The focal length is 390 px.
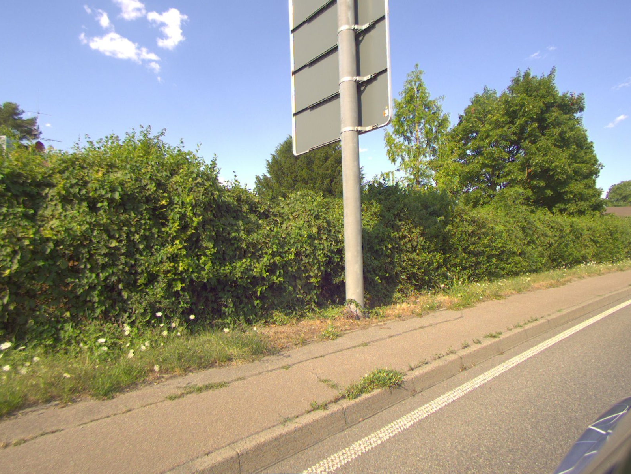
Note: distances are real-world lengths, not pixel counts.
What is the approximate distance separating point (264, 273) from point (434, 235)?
15.1ft

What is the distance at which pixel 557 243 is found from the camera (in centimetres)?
1502

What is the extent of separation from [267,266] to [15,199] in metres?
3.21

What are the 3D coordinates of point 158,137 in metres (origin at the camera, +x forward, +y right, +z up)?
(6.23, -2.58, 1.57)

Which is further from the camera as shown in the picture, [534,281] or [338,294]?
[534,281]

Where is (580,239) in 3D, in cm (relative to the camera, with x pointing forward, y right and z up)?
(1691, 1080, -12)

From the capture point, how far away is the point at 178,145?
6439mm

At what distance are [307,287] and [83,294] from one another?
11.1 ft

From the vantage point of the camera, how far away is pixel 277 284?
6025mm

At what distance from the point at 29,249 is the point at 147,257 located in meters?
1.19

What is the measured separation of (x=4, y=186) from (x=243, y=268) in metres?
2.91

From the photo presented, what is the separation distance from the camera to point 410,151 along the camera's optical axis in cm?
1914

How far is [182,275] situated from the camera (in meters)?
4.86

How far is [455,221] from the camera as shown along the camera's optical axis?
9.90 meters

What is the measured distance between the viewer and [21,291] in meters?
3.96

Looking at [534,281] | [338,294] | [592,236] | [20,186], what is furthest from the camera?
[592,236]

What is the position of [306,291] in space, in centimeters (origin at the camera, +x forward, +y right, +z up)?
(675, -17, -91)

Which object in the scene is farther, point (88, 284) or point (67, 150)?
point (67, 150)

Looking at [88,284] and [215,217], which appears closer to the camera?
[88,284]

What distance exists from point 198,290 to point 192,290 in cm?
11

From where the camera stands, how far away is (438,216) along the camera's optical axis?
8643mm

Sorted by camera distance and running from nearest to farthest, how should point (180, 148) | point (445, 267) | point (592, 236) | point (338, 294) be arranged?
point (180, 148) < point (338, 294) < point (445, 267) < point (592, 236)

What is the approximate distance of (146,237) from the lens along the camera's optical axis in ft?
15.8
